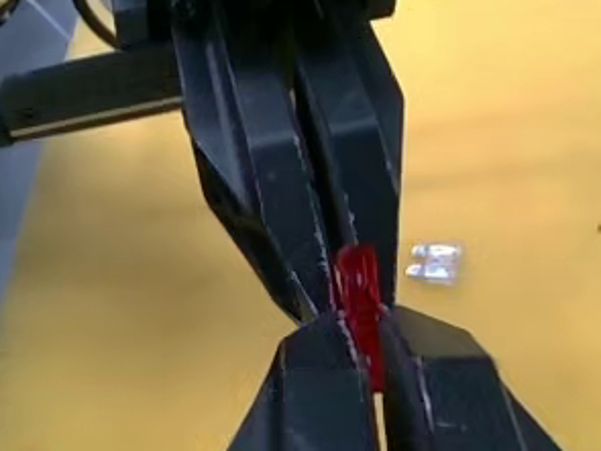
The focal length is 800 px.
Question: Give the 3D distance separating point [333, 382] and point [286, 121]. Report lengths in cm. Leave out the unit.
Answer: 6.0

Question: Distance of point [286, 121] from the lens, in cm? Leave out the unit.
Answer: 12.5

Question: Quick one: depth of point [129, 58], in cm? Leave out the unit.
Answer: 15.6

